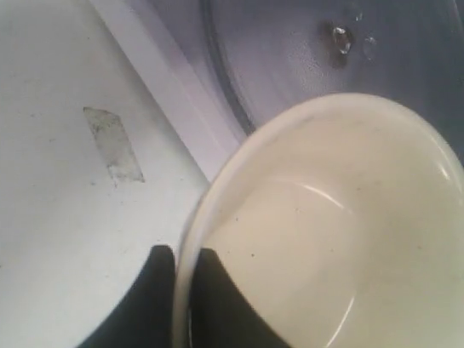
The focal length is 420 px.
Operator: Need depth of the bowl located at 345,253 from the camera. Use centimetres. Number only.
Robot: 17.2
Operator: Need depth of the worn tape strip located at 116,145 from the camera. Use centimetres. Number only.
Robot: 25.9
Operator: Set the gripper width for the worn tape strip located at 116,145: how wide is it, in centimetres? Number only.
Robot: 1.9
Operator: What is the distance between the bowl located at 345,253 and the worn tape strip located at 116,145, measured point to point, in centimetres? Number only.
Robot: 14.8
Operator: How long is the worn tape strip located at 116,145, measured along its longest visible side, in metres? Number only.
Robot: 0.047
